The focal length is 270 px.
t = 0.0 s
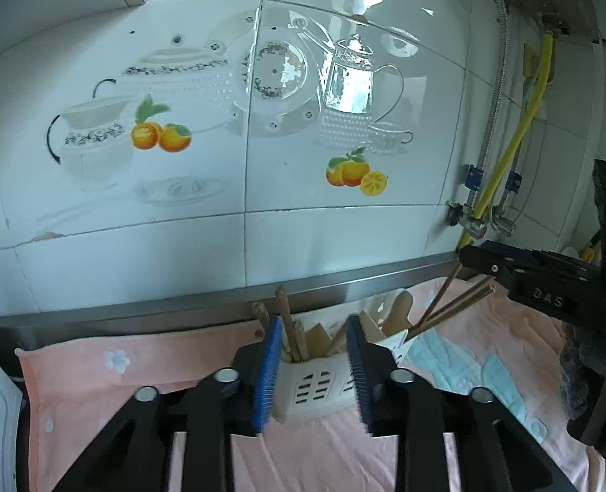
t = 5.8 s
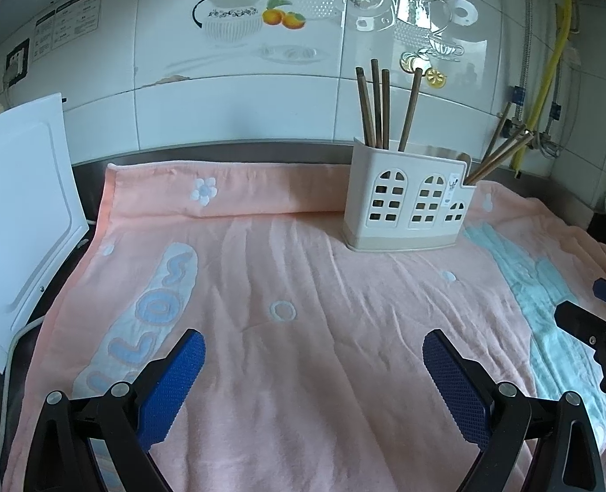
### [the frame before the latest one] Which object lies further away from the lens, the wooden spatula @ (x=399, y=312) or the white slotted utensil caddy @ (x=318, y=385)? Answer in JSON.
{"result": "wooden spatula"}

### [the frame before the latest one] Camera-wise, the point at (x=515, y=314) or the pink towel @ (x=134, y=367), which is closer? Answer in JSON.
{"result": "pink towel @ (x=134, y=367)"}

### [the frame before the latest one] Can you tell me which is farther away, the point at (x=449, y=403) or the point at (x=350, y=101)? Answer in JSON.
{"result": "point at (x=350, y=101)"}

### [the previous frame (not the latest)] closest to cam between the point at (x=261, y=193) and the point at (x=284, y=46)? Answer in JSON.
{"result": "point at (x=284, y=46)"}

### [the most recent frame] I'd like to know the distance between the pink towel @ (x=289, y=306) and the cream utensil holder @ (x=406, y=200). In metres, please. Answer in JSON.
{"result_m": 0.197}

